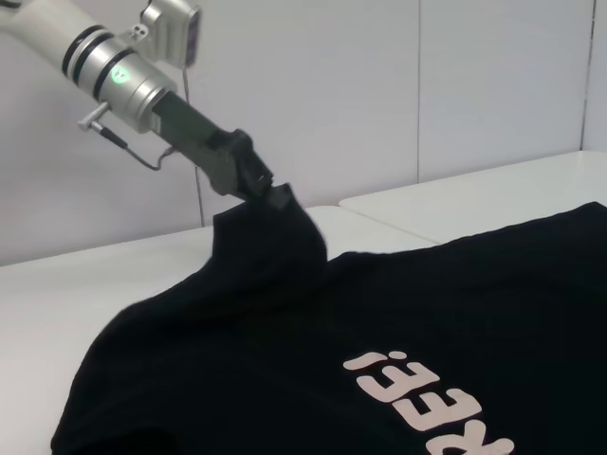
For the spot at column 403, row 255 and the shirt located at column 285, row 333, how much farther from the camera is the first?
16.9 cm.
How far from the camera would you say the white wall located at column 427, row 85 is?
97.0 cm.
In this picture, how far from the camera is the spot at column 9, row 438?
38.6 cm.
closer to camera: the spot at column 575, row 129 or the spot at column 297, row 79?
The spot at column 297, row 79.
